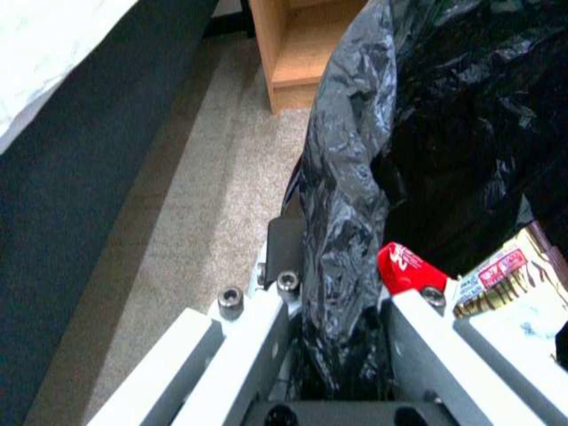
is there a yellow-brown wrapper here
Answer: Yes.
